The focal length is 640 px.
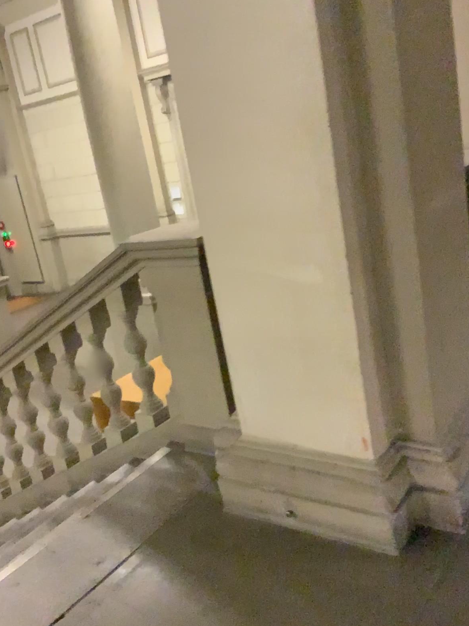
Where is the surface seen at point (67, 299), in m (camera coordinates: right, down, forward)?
(-0.86, -0.07, 3.27)

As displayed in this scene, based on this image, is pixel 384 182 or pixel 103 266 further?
pixel 103 266

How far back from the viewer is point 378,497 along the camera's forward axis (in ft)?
6.70

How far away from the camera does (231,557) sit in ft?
7.18

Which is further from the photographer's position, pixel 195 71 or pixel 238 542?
pixel 238 542

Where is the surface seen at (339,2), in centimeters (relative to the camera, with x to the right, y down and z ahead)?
(31, -90, 184)

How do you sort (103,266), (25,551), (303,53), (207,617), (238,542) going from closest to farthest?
(303,53) → (207,617) → (238,542) → (25,551) → (103,266)

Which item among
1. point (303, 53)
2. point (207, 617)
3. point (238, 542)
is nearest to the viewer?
point (303, 53)

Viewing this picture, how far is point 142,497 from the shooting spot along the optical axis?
2641mm

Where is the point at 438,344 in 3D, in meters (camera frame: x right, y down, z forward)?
(0.67, 0.10, 2.09)

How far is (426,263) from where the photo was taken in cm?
204

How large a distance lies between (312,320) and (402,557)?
80 cm

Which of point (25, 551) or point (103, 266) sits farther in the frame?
point (103, 266)

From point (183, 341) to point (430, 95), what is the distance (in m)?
1.43

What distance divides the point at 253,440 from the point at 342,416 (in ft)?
1.40

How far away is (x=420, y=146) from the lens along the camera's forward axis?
1976 millimetres

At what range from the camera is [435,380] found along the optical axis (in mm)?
2095

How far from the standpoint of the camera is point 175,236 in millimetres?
2651

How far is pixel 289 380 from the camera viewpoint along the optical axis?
2203mm

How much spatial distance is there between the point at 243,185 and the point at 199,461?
53.9 inches

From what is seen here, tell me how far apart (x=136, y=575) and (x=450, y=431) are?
1177 mm

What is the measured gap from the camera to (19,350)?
3.65 metres

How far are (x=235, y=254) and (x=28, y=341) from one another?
6.18 ft
